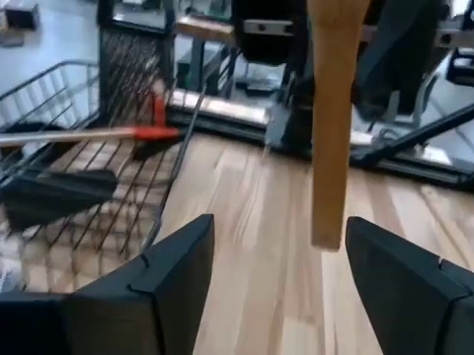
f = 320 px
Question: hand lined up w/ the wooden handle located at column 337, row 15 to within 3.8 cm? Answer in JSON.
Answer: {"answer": false}

